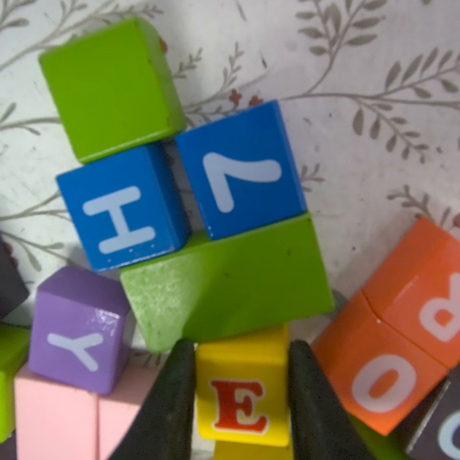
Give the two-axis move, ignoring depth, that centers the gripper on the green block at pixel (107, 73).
Left 36 millimeters and up 77 millimeters
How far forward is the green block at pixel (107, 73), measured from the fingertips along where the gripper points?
22 millimeters
